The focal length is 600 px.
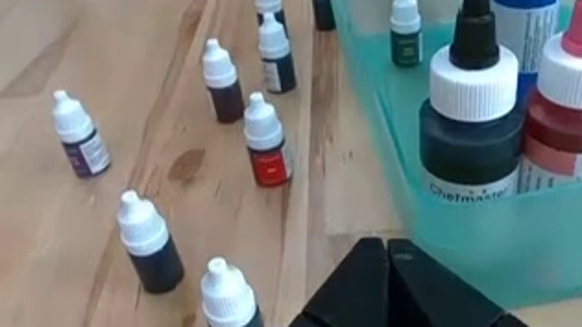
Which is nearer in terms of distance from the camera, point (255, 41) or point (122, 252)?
point (122, 252)

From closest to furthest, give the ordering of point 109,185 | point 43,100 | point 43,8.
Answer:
1. point 109,185
2. point 43,100
3. point 43,8

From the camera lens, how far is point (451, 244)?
0.626 feet

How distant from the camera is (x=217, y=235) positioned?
0.279 m

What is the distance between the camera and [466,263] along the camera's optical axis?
19.8 centimetres

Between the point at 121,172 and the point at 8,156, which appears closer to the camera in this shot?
the point at 121,172

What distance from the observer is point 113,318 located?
0.819 feet

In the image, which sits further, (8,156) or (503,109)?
(8,156)

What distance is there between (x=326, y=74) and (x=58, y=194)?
16.9 cm

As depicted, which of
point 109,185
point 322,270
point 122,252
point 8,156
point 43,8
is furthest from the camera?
point 43,8

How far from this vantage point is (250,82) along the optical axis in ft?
1.259

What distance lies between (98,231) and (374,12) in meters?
0.225

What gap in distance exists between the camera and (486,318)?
72 mm

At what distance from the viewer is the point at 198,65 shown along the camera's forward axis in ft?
1.346

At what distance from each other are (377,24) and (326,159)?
13.6 cm

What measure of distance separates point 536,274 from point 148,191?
19.0 cm

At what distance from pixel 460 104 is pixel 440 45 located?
0.214 m

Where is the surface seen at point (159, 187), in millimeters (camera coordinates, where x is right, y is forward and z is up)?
(-66, 312, -12)

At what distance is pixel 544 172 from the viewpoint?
201 mm

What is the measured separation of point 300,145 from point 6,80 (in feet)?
0.767

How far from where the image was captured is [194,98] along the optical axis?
1.233ft

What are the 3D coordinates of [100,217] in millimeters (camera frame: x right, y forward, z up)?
(-92, 301, -26)

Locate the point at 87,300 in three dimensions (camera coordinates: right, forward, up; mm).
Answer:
(-85, 259, -57)
